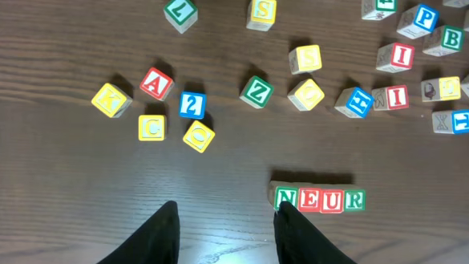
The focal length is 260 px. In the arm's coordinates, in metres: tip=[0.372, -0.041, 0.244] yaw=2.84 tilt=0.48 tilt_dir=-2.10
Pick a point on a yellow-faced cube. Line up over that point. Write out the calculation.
Yellow-faced cube: pixel (199, 136)
Spot straight below the gripper: (201, 153)
Gap right in the picture ≈ -0.003 m
Gap up in the picture ≈ 0.020 m
Picture right, in the arm's axes = (cos(yaw), sin(yaw)) = (cos(2.84), sin(2.84)) = (-0.955, 0.297)
Picture up, in the arm's axes = (-sin(yaw), cos(yaw)) = (-0.297, -0.955)
Move = gap right × picture right + gap up × picture up = -0.003 × (-0.955, 0.297) + 0.020 × (-0.297, -0.955) = (-0.003, -0.020) m
Goal = tip + move = (0.372, -0.041) + (-0.003, -0.020) = (0.369, -0.061) m
Length of the move = √((-0.003)² + (-0.020)²) = 0.02022 m
Lined up before moving (within 0.02 m)? 0.02022 ≥ 0.02, so no
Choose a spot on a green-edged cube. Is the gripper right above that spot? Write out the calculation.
Green-edged cube: pixel (257, 91)
Spot straight below the gripper: (201, 153)
Gap right in the picture ≈ 0.068 m
Gap up in the picture ≈ 0.075 m
Picture right, in the arm's axes = (cos(yaw), sin(yaw)) = (cos(2.84), sin(2.84)) = (-0.955, 0.297)
Picture up, in the arm's axes = (-sin(yaw), cos(yaw)) = (-0.297, -0.955)
Move = gap right × picture right + gap up × picture up = 0.068 × (-0.955, 0.297) + 0.075 × (-0.297, -0.955) = (-0.087, -0.051) m
Goal = tip + move = (0.372, -0.041) + (-0.087, -0.051) = (0.285, -0.092) m
Length of the move = √((-0.087)² + (-0.051)²) = 0.101 m
Lined up (within 0.02 m)? 0.101 ≥ 0.02, so no
